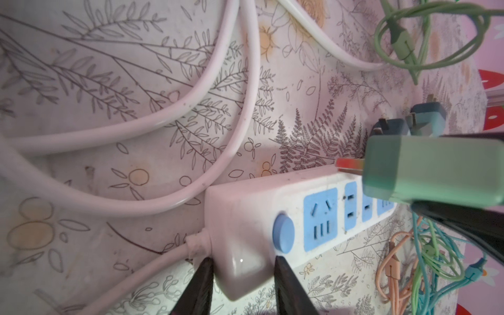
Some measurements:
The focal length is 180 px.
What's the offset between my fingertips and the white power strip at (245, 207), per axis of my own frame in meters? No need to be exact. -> 0.00 to the left, 0.03 up, 0.00 forward
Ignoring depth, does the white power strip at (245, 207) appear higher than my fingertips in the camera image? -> yes
